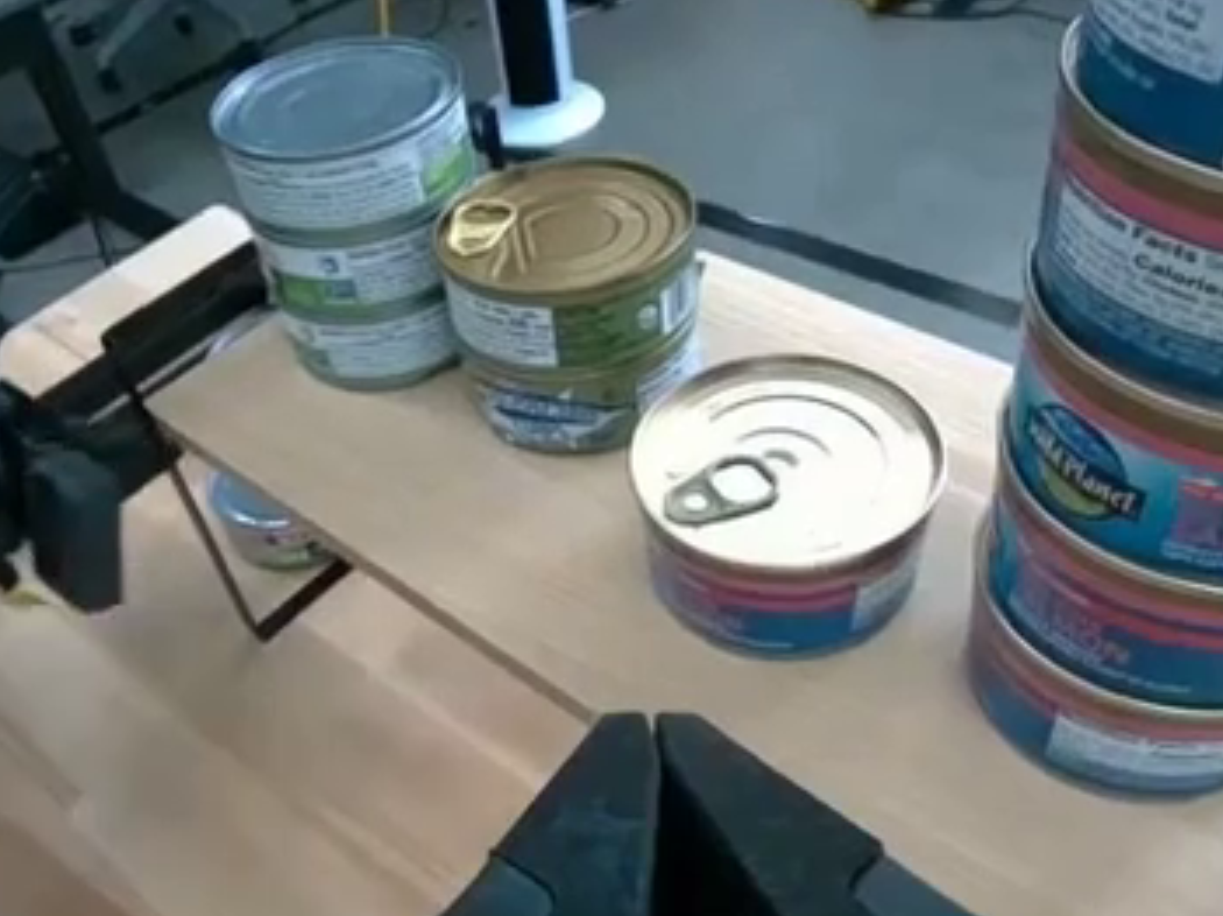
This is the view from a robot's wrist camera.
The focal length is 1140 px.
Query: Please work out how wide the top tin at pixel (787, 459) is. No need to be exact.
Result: About 86 mm.
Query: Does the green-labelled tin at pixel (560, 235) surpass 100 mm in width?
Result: No.
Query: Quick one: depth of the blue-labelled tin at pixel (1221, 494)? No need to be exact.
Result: About 201 mm.
